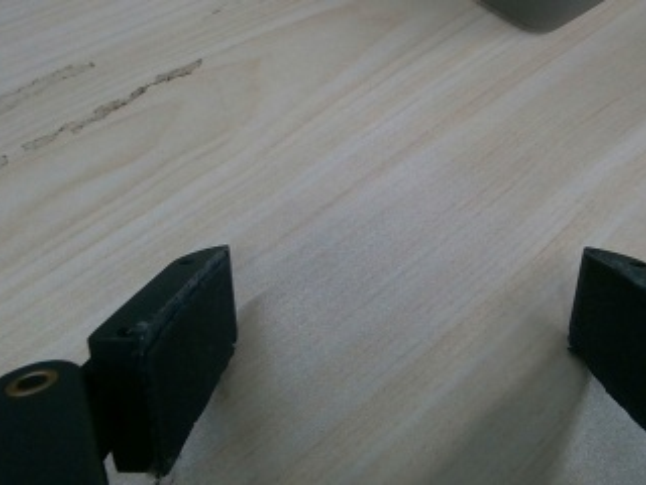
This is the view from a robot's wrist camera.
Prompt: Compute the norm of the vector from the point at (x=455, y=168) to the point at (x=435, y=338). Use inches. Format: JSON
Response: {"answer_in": 2.0}

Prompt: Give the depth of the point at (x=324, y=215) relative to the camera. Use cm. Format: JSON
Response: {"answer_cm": 12.2}

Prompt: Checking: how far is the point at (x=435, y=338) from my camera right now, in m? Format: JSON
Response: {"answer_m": 0.103}

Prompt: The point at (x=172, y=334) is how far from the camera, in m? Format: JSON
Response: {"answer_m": 0.069}

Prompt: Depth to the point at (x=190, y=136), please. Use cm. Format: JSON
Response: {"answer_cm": 13.9}

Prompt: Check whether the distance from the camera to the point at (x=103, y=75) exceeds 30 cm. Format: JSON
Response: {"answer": false}

